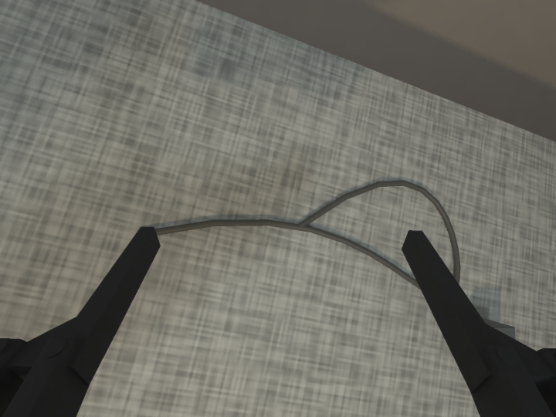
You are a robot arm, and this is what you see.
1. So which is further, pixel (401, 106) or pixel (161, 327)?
Pixel (401, 106).
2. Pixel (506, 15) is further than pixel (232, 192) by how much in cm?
~29.8 cm.
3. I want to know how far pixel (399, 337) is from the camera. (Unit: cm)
~25.1 cm.
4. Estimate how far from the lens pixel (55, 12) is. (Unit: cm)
~22.2 cm.
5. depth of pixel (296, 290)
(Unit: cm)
~23.6 cm.
